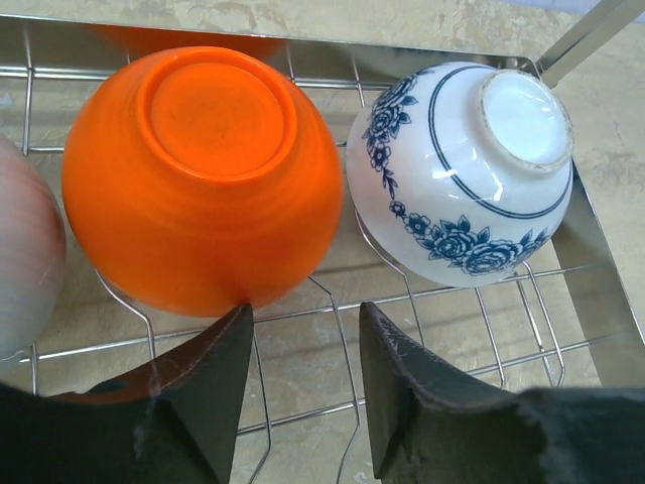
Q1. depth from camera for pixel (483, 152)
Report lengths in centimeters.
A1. The depth is 15.4cm.

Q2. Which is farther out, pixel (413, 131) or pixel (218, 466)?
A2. Pixel (413, 131) is farther.

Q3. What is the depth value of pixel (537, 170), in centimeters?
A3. It's about 15.4cm away.

